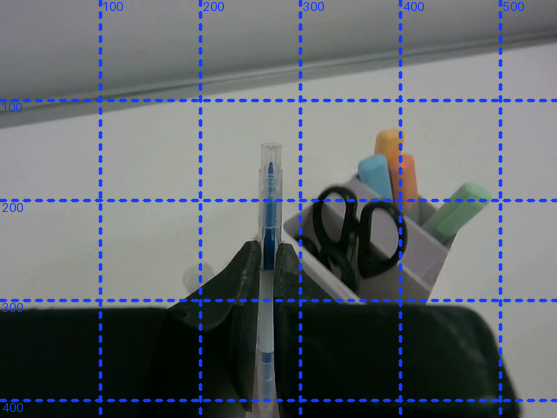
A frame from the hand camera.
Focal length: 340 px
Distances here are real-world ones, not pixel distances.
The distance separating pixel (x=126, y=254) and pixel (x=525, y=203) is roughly 17.5 in.
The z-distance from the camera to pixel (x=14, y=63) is 15.0 in.
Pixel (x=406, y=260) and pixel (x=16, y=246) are 13.3 in apart.
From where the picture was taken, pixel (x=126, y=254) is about 12.3 in away.
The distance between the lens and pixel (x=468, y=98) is 19.0 in.
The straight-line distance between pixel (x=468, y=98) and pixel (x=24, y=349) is 22.2 in.
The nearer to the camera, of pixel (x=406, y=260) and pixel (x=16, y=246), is pixel (x=406, y=260).
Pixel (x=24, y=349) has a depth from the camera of 1.3 in.
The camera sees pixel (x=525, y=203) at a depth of 15.7 in.
